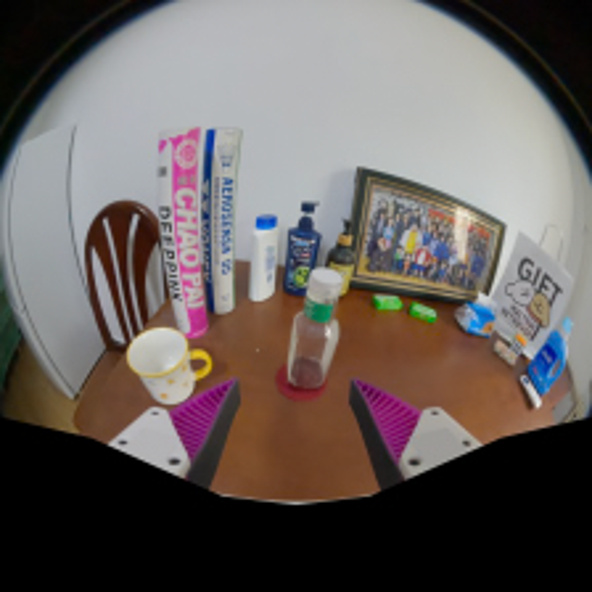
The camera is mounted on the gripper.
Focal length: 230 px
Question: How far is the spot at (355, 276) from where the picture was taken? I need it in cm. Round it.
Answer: 66 cm.

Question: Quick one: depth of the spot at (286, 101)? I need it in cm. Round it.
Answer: Estimated at 47 cm.

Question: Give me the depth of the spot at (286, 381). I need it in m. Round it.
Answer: Maybe 0.37 m.

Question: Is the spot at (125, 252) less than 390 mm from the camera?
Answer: No.

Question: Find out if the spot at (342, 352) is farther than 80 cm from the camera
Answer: No.

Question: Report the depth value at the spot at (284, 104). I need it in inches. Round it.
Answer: Approximately 19 in.

